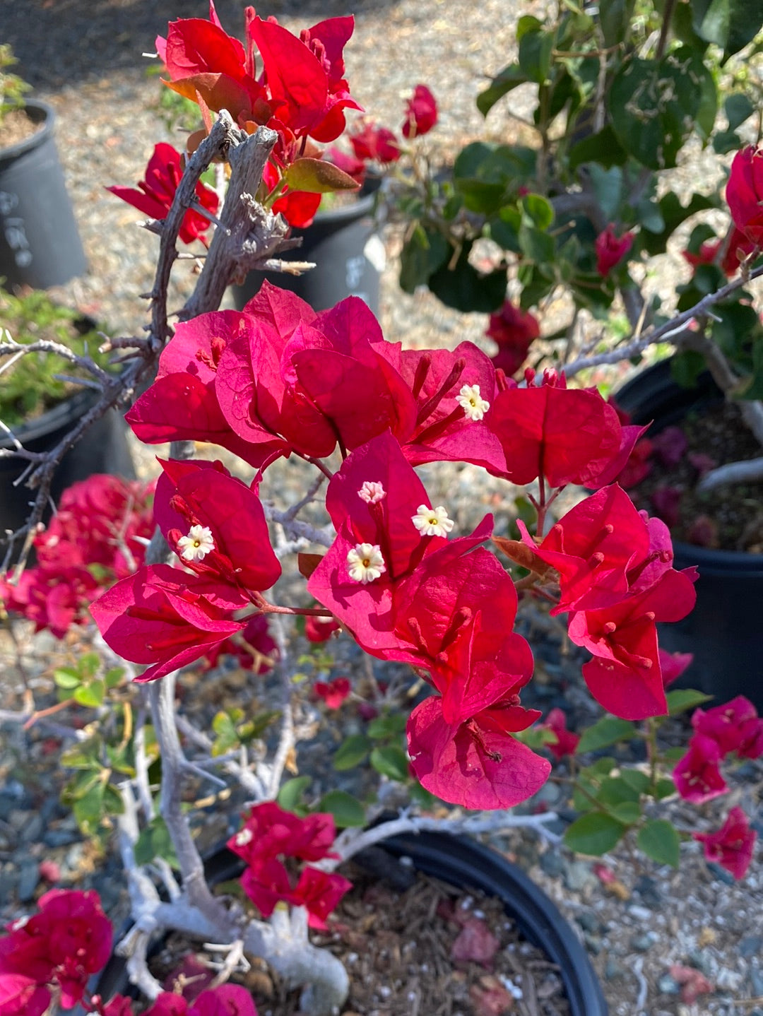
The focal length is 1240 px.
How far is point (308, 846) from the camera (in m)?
0.900
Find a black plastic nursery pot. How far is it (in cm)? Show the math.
Position in the image: (332, 258)
Endpoints: (239, 309), (375, 232)
Span in pixels = √((375 − 239)² + (309 − 232)²) = 156 px
Physical span ≈ 21.3 cm
Depth = focal length × physical span ÷ span in pixels = 1240 × 21.3 ÷ 156 = 169.3 cm
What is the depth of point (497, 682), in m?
0.652
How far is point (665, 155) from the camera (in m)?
0.987
